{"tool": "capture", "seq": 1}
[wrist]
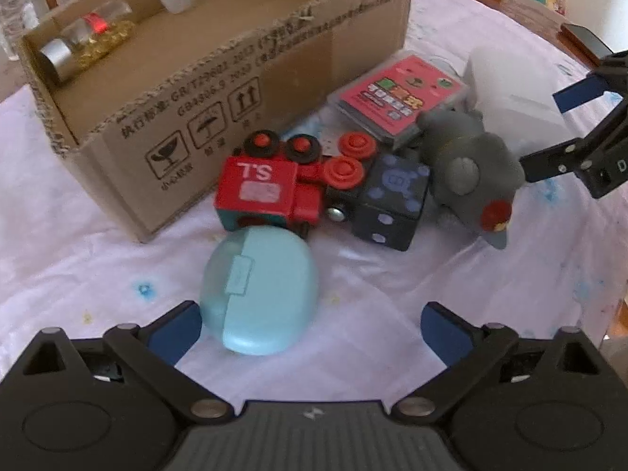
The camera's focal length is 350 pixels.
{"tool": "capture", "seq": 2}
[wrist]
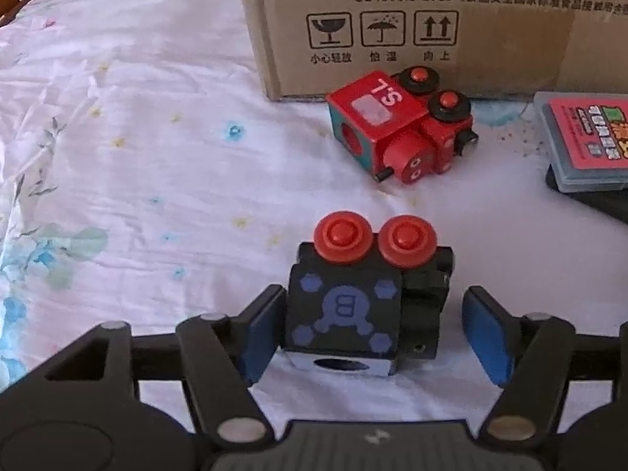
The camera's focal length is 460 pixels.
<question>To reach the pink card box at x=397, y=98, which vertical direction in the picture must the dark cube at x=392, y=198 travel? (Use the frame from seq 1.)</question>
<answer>up</answer>
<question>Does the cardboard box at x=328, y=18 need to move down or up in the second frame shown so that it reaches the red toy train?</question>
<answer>down</answer>
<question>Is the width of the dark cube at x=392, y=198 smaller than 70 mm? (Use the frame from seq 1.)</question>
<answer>Yes</answer>
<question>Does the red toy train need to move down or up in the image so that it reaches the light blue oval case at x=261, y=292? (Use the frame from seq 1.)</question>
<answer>down</answer>
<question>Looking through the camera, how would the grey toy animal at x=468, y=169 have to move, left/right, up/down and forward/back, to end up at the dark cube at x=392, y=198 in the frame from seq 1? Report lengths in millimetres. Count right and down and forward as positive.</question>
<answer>-33, 12, 9</answer>
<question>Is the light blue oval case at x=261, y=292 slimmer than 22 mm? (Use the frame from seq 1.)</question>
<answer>No</answer>
